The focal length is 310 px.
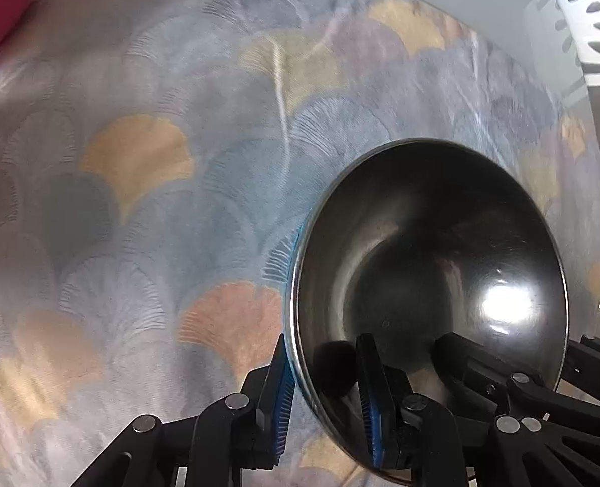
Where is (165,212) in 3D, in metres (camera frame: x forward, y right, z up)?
(0.111, -0.052, 0.012)

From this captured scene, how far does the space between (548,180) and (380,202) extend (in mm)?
147

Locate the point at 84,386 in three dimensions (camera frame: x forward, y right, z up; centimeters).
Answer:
(9.9, -9.5, -5.8)

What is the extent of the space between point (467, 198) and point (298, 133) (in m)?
0.078

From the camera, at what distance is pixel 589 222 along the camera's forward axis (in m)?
0.183

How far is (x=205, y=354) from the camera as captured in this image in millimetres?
110

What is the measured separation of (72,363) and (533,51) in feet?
1.320

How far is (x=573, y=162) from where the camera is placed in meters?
0.177

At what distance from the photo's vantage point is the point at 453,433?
0.058 m

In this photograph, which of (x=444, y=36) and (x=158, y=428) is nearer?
(x=158, y=428)

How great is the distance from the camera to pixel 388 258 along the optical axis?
13.4cm

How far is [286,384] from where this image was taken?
9.3 centimetres

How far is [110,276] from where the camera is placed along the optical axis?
0.346 ft

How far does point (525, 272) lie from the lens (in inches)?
4.74

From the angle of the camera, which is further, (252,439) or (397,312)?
(397,312)

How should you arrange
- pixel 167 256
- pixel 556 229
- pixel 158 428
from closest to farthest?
pixel 158 428 < pixel 167 256 < pixel 556 229

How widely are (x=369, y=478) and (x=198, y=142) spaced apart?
0.590 ft

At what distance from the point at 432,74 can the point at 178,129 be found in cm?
13.0

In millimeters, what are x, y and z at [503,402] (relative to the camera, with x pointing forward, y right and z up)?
(78, 69, -54)

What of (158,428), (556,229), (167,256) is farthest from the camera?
(556,229)

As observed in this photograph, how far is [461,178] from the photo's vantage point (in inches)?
4.64

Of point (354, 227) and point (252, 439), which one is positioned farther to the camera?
point (354, 227)

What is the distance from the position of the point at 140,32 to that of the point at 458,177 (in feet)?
0.529
